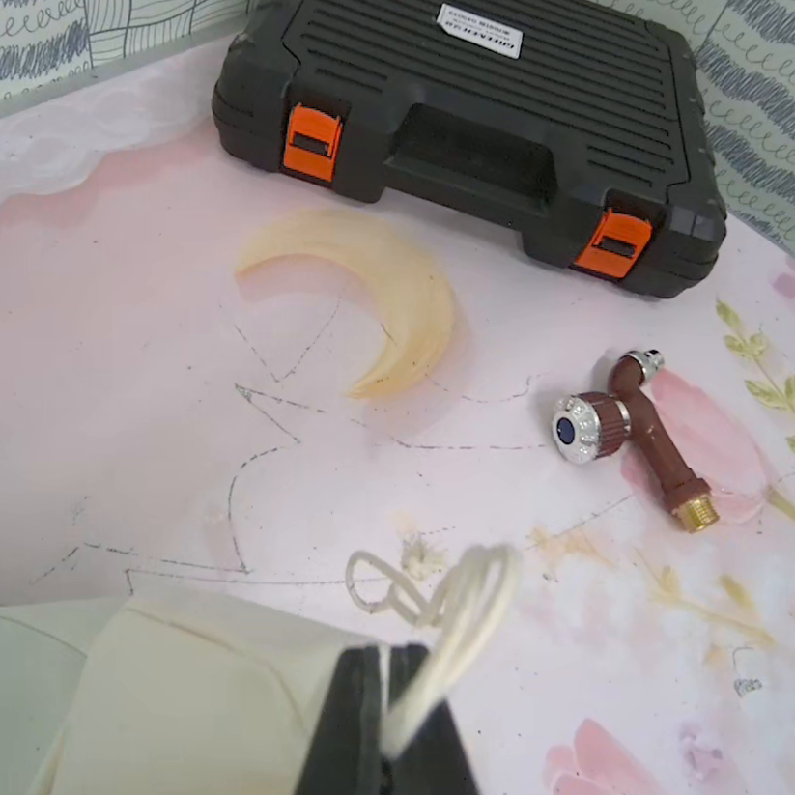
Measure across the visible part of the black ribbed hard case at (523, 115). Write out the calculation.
Physical size ≈ 35.4 cm
Endpoints: (246, 23), (716, 179)
Size in the image = √((716 − 246)² + (179 − 23)²) = 495 px
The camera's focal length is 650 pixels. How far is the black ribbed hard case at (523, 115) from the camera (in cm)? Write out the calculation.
Distance from the camera = focal length × physical size ÷ size in the image = 650 × 35.4 ÷ 495 = 46.5 cm
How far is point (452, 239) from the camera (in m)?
0.495
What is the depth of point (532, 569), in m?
0.359
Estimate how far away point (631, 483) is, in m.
0.405
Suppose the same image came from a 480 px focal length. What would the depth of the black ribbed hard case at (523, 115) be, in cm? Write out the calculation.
Distance from the camera = focal length × physical size ÷ size in the image = 480 × 35.4 ÷ 495 = 34.3 cm
